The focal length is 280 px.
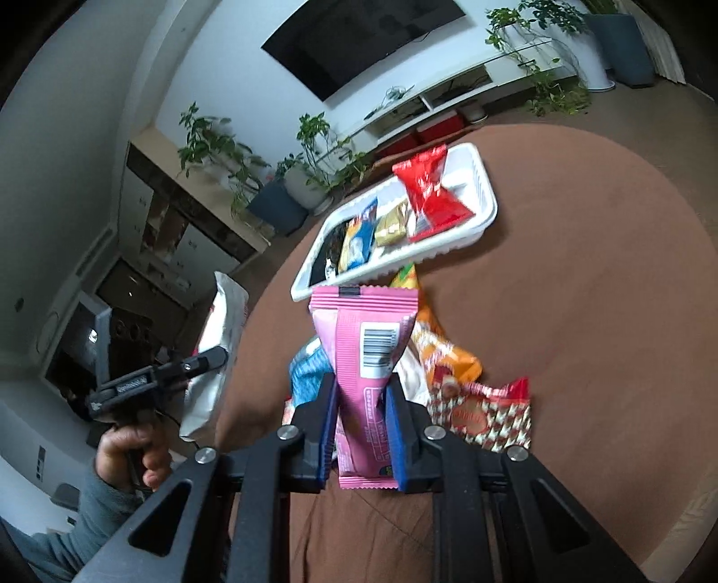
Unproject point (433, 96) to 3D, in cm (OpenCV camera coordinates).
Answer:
(45.9, -133.1, 128.9)

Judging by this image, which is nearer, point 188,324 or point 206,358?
point 206,358

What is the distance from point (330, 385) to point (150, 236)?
3862 mm

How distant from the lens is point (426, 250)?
220mm

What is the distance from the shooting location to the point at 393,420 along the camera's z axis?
8.8 centimetres

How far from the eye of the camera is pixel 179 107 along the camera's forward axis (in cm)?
159.5

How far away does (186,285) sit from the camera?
132.81 inches

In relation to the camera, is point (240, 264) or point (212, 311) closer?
point (212, 311)

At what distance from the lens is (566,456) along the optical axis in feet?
0.271

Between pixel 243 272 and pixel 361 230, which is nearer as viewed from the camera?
pixel 361 230

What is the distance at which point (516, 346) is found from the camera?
0.437 ft

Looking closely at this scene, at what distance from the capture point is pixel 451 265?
0.680 feet

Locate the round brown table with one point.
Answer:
(606, 291)

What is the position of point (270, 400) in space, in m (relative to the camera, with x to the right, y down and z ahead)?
(-0.107, 0.109, 0.303)

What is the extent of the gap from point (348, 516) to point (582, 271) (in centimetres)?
22.5

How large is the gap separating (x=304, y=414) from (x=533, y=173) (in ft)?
0.890

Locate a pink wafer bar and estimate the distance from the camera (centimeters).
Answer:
[365,341], 10.5 centimeters

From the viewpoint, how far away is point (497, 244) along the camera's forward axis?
0.186 meters

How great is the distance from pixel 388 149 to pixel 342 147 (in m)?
0.315
